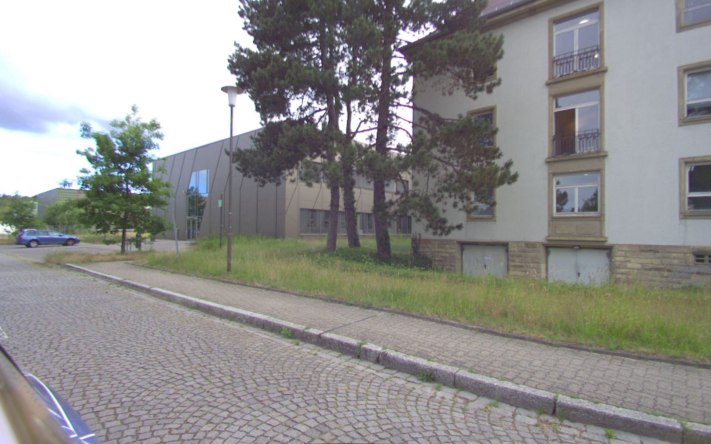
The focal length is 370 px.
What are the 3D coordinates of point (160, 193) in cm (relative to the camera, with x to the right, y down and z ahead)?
(-931, -132, 1820)

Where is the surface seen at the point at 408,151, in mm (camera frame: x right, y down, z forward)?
(2238, -2594, 14223)

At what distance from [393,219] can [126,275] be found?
9.00m

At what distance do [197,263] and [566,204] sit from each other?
61.1ft

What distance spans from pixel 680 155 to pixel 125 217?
24628 millimetres

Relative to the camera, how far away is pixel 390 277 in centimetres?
1069

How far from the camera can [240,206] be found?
111 ft

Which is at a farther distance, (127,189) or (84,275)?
(127,189)

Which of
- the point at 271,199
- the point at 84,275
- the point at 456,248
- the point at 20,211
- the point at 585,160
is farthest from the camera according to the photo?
the point at 20,211

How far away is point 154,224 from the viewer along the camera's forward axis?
62.5 ft

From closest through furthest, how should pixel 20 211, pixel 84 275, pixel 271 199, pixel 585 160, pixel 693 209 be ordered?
pixel 84 275, pixel 693 209, pixel 585 160, pixel 271 199, pixel 20 211

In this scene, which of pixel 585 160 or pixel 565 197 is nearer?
pixel 585 160

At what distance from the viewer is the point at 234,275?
10.4 meters

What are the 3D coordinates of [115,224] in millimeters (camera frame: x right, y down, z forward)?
(-11618, 178, 18330)

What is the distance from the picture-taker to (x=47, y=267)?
1525 centimetres

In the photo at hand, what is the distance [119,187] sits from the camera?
18.7 m

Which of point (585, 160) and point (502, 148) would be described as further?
point (502, 148)

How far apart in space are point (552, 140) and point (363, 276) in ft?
39.7

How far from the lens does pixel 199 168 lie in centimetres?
3917

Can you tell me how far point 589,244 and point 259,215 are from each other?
24.1 m

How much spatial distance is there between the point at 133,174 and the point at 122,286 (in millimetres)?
10284

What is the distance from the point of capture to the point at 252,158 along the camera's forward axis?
48.4ft

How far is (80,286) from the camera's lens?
1010 centimetres
